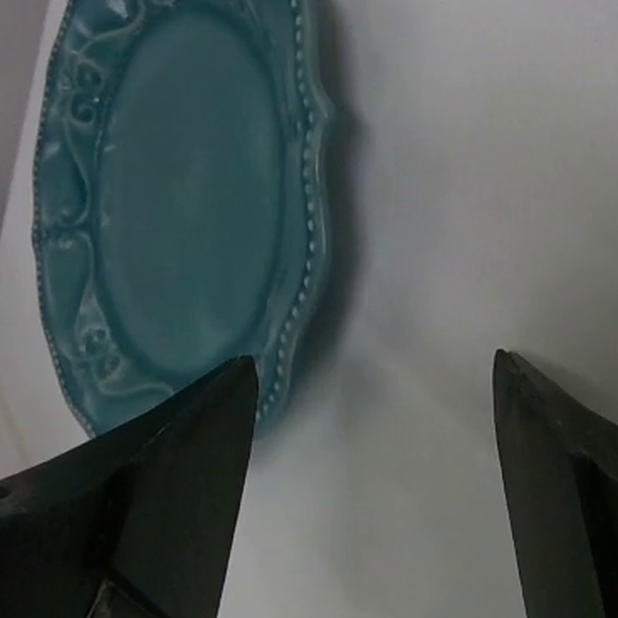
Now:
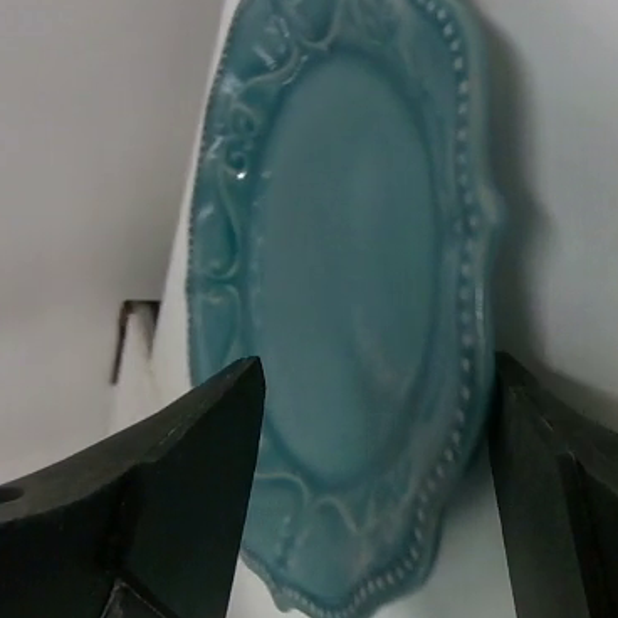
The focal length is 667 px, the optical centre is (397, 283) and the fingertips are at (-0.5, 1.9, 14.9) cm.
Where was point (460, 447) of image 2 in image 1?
[303, 305]
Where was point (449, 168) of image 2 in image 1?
[289, 83]
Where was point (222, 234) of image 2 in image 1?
[70, 182]
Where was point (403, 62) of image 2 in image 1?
[247, 8]
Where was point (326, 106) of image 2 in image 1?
[178, 60]
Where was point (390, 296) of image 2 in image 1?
[246, 208]
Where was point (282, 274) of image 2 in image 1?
[140, 212]
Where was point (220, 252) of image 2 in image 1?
[69, 200]
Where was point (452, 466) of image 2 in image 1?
[299, 322]
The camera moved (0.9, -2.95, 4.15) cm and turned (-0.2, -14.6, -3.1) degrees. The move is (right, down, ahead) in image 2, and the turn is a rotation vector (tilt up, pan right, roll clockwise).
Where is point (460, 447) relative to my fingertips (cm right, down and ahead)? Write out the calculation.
In image 1: (303, 305)
Lens distortion: small
Corrected for the turn = (303, 305) rotated by (0.2, 14.6, 3.1) degrees = (473, 302)
Parallax in y = 302 - 447 = -145 px
Pixels from centre = 302 - 283 = 19 px
Depth = (focal length * move down - pixels from centre * move ahead) / parallax = (667 * (-2.95) - 19 * 4.15) / (-145) = (-1967.65 - 78.85) / (-145) = -2046.5 / (-145) = 14.1 cm
Right of the camera = (x - centre x) * depth / focal length = (460 - 397) * 14.1 / 667 = 1.3 cm
Down from the camera = (y - centre y) * depth / focal length = (447 - 283) * 14.1 / 667 = 3.5 cm
From the fingertips = (right, down, depth) - fingertips = (1.3, 3.5, 14.1) - (-0.5, 1.9, 14.9) = (1.8, 1.6, -0.8) cm
Between the fingers? yes
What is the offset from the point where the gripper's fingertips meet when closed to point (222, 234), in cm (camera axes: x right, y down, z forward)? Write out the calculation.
In image 1: (70, 182)
Lens distortion: small
Corrected for the turn = (70, 182) rotated by (0.2, 14.6, 3.1) degrees = (266, 176)
Parallax in y = 176 - 234 = -58 px
Pixels from centre = 176 - 283 = -107 px
Depth = (focal length * move down - pixels from centre * move ahead) / parallax = (667 * (-2.95) - (-107) * 4.15) / (-58) = (-1967.65 - (-444.05)) / (-58) = -1523.6 / (-58) = 26.3 cm
Right of the camera = (x - centre x) * depth / focal length = (222 - 397) * 26.3 / 667 = -6.9 cm
Down from the camera = (y - centre y) * depth / focal length = (234 - 283) * 26.3 / 667 = -1.9 cm
From the fingertips = (right, down, depth) - fingertips = (-6.9, -1.9, 26.3) - (-0.5, 1.9, 14.9) = (-6.4, -3.8, 11.4) cm
Between the fingers? no
